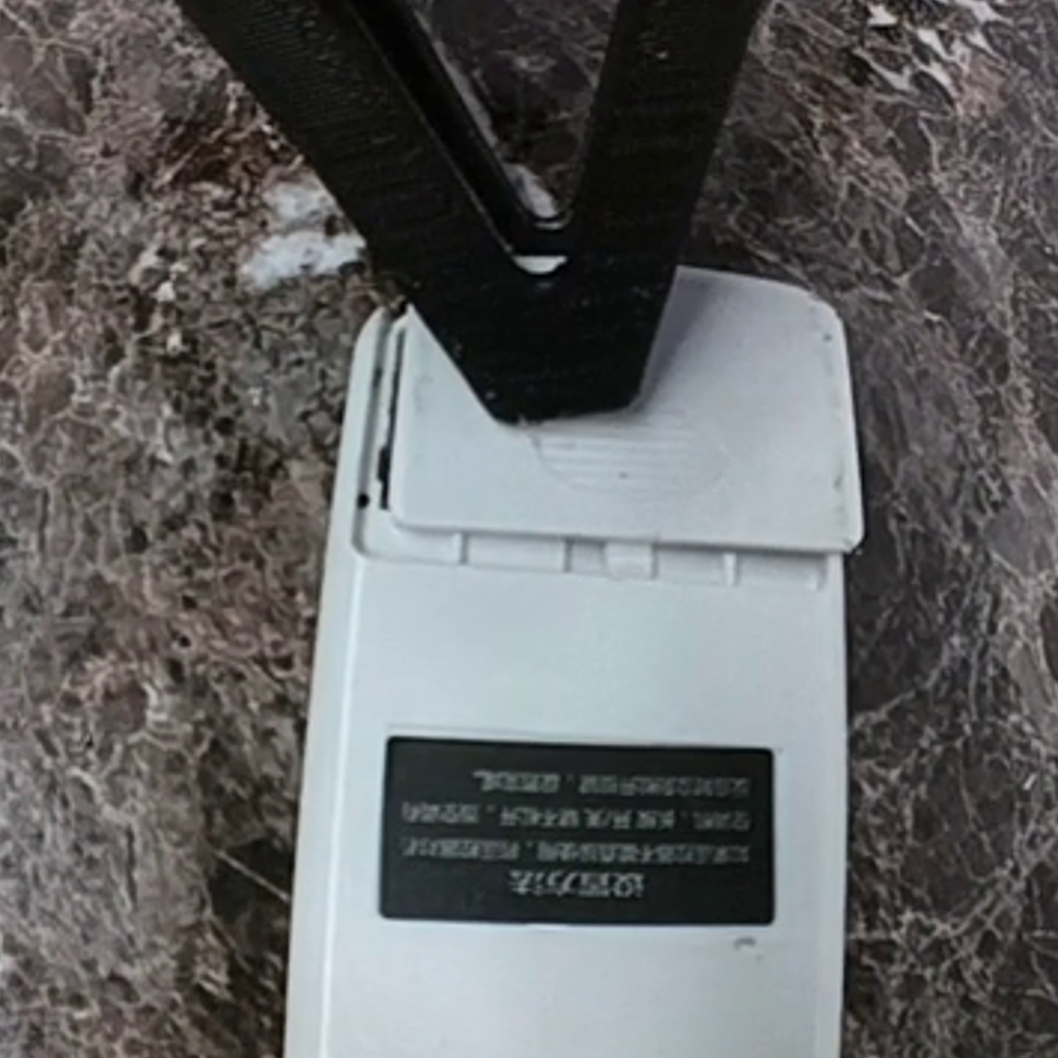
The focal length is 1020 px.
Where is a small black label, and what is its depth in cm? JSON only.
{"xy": [585, 835], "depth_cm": 9.2}
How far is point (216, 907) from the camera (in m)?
0.102
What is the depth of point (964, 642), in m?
0.130
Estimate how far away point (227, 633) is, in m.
0.109
